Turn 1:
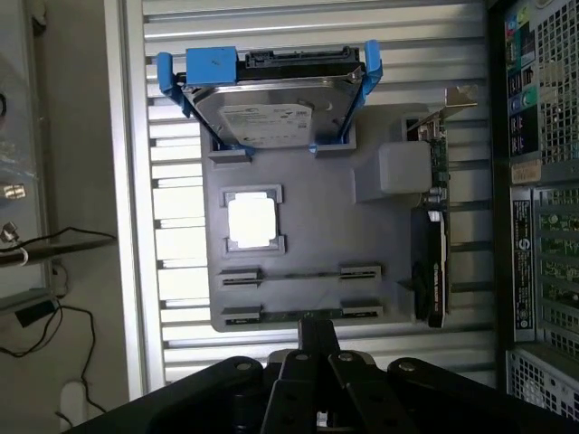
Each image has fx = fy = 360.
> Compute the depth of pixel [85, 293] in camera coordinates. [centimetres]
approx. 124.7 cm
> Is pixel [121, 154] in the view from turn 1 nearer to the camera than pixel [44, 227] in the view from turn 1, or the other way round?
pixel [121, 154] in the view from turn 1
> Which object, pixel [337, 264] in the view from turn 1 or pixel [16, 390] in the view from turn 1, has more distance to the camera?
pixel [16, 390] in the view from turn 1
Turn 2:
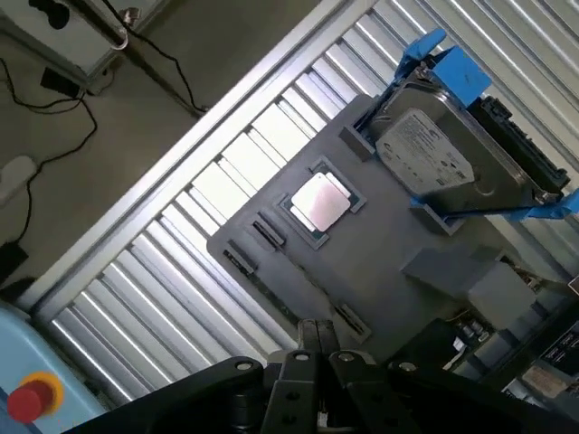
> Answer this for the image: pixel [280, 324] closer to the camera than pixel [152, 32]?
yes
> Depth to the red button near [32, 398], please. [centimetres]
approx. 27.8 cm
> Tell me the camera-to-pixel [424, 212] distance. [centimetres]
approx. 29.5 cm
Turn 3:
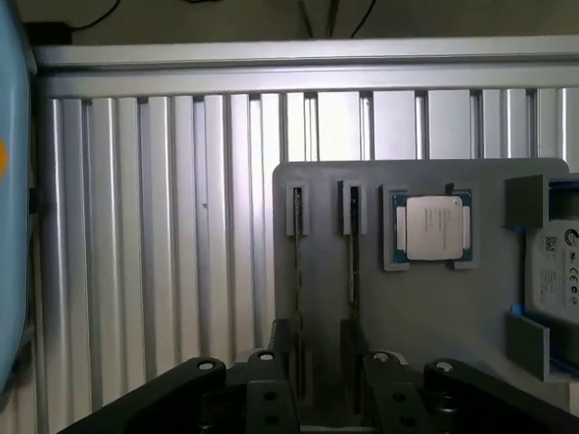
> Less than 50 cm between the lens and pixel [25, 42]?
yes
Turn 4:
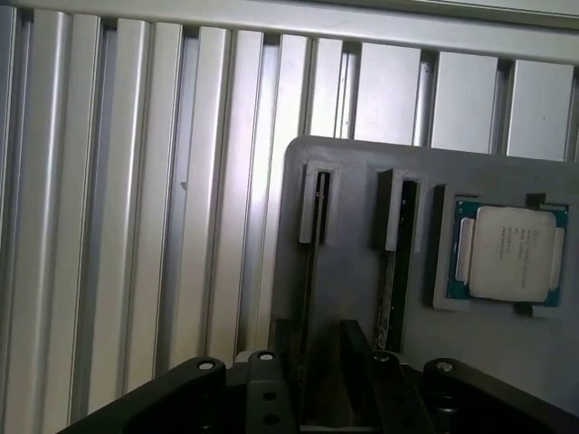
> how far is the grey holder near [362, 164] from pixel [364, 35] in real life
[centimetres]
approx. 6.7 cm
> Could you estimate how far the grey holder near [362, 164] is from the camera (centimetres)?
approx. 17.1 cm
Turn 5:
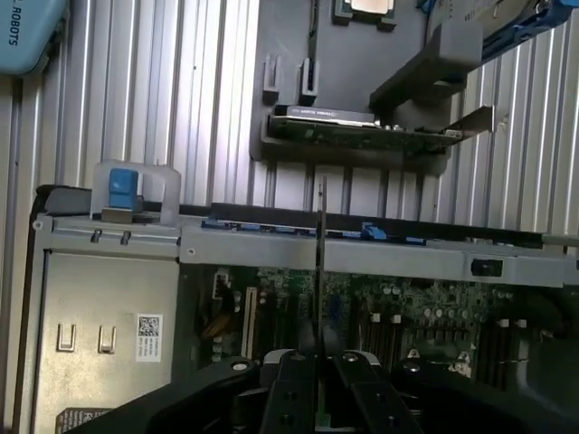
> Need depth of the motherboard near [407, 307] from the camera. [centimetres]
approx. 36.0 cm
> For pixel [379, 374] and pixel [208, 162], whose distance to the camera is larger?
pixel [208, 162]
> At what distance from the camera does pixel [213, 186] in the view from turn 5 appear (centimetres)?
approx. 35.2 cm
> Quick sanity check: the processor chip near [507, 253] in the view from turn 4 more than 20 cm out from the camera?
no
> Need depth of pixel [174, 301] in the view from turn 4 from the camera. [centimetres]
approx. 18.2 cm
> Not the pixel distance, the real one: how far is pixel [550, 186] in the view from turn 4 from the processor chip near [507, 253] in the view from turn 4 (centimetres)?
approx. 4.6 cm
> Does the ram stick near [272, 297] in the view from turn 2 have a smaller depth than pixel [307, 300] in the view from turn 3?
no
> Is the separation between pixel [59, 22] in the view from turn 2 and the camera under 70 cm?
no
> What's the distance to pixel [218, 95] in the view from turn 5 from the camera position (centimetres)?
approx. 34.9 cm
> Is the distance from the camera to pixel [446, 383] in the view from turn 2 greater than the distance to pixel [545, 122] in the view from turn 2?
no
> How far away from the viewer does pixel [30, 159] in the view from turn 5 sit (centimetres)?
approx. 32.7 cm
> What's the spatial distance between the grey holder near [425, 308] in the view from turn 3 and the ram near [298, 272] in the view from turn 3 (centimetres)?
approx. 9.3 cm
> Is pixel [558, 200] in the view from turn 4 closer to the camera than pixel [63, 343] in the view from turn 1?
yes
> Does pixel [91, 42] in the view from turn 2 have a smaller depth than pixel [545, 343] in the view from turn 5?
no
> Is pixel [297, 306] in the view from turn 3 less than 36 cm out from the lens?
yes
